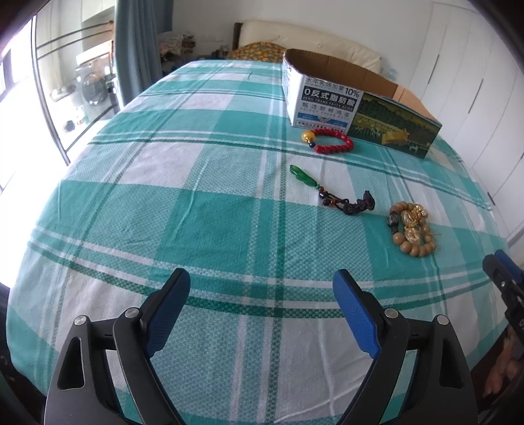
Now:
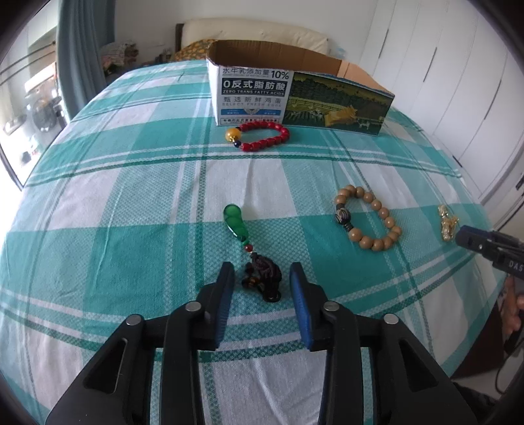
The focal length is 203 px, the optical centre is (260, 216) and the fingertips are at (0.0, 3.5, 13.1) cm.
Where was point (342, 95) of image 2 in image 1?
[399, 119]
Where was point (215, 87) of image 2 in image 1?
[296, 92]
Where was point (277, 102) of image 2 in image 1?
[346, 115]
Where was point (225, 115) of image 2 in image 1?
[301, 118]
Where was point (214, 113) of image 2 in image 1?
[289, 114]
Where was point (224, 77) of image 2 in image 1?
[306, 85]
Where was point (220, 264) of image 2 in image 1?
[299, 236]
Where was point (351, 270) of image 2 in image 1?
[396, 262]
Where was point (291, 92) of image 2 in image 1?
[358, 109]
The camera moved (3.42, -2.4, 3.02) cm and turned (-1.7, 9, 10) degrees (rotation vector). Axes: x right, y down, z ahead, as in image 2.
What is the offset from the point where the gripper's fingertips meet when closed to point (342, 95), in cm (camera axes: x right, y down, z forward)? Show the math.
Match in image 1: (399, 119)
Lens distortion: too large to triangulate
Estimated depth: about 22.0 cm
Right of the camera: about 11.0 cm
Down from the camera: about -16.3 cm
Offset = (right, down, depth) - fingertips = (11.0, -16.3, 22.0) - (0.0, 3.5, 13.1) = (11.0, -19.8, 8.9) cm
Between the fingers? no
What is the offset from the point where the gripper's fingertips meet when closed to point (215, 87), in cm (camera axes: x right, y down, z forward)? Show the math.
Match in image 1: (296, 92)
Lens distortion: too large to triangulate
Estimated depth: about 19.4 cm
Right of the camera: about -5.1 cm
Down from the camera: about -14.9 cm
Offset = (right, down, depth) - fingertips = (-5.1, -14.9, 19.4) - (0.0, 3.5, 13.1) = (-5.1, -18.4, 6.3) cm
Between the fingers? no
